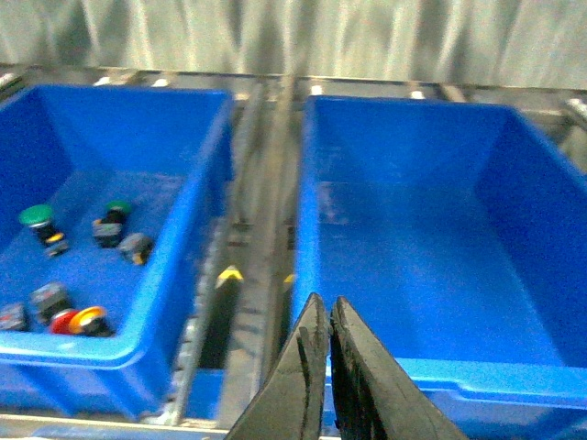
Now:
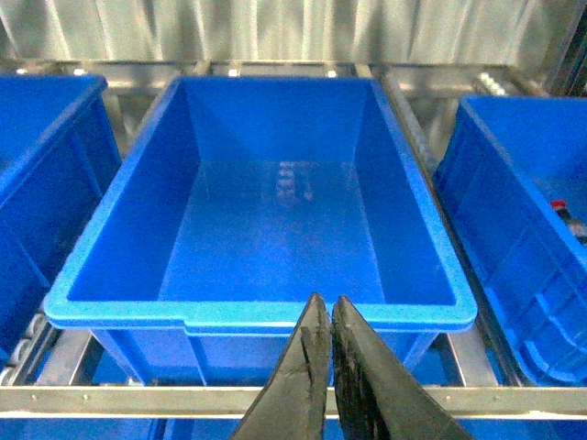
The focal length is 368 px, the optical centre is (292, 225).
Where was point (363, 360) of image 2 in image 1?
on the gripper
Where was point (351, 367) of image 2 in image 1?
on the gripper
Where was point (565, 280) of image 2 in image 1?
out of view
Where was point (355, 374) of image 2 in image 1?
on the gripper
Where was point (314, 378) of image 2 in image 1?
on the gripper
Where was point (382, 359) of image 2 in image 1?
on the gripper
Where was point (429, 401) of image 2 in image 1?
on the gripper
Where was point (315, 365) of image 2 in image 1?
on the gripper
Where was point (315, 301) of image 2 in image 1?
on the gripper
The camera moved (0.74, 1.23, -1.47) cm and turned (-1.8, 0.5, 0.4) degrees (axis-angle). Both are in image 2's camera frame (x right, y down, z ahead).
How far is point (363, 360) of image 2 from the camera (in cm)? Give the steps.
Match in image 1: it moves with the camera, so can't triangulate
Estimated depth: about 6.6 cm
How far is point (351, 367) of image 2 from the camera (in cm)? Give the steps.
Match in image 1: it moves with the camera, so can't triangulate
Estimated depth: about 7.4 cm
